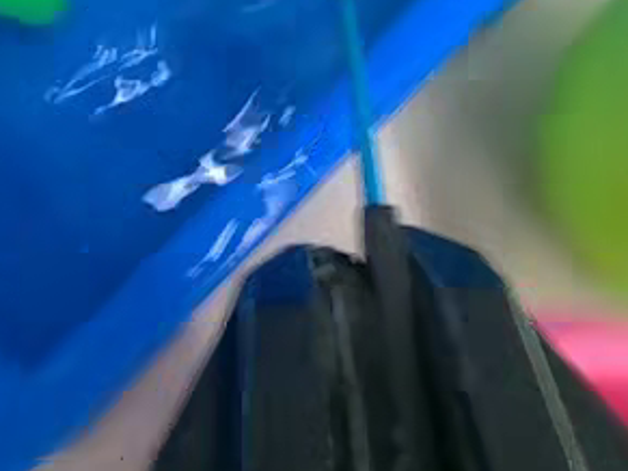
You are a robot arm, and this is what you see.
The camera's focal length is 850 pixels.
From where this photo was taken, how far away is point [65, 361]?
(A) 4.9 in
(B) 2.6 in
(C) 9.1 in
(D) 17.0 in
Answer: A
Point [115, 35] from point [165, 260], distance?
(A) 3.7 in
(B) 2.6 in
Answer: A
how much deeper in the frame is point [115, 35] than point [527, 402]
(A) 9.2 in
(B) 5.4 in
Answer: B
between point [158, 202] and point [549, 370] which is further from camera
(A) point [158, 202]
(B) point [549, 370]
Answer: A
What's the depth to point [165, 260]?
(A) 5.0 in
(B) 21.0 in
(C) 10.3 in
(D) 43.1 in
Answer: A
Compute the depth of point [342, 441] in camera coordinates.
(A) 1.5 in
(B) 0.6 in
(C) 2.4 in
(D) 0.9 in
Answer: C
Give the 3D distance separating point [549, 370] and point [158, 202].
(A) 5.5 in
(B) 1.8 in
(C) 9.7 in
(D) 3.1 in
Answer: A
